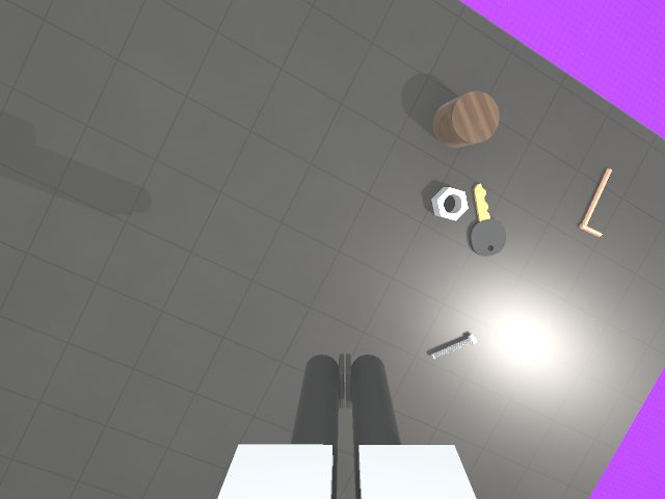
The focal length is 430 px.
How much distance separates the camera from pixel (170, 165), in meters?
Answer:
about 0.255 m
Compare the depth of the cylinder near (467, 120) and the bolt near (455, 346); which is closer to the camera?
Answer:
the cylinder
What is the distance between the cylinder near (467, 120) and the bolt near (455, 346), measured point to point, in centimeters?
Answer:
about 15.1 cm
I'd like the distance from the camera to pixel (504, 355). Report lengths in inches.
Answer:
about 12.1 in
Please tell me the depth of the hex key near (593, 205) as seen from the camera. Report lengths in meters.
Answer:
about 0.297 m
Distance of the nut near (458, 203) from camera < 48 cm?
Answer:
yes
